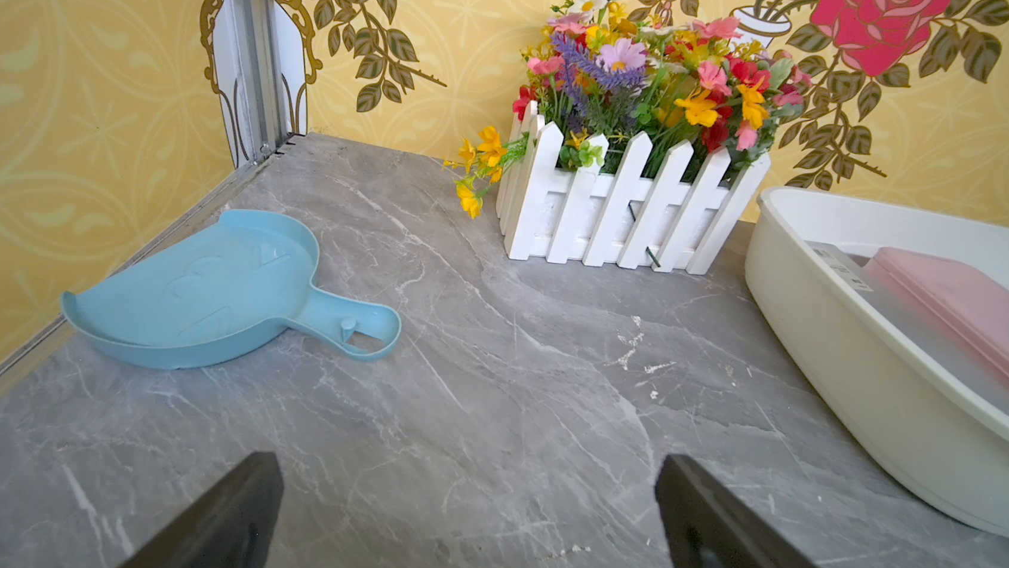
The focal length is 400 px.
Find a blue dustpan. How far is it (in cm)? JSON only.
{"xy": [185, 311], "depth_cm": 26.1}
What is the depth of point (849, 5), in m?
0.411
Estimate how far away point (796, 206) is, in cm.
38.7
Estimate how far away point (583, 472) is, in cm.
22.2
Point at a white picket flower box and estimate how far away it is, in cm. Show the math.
Position in the image: (587, 217)
Edges: (615, 262), (644, 132)
Apparent span = √((644 − 615)² + (262 − 132)²) = 133 px
Actual span ≈ 11.9 cm
Distance = focal length × actual span / apparent span = 400 × 11.9 / 133 = 35.8 cm
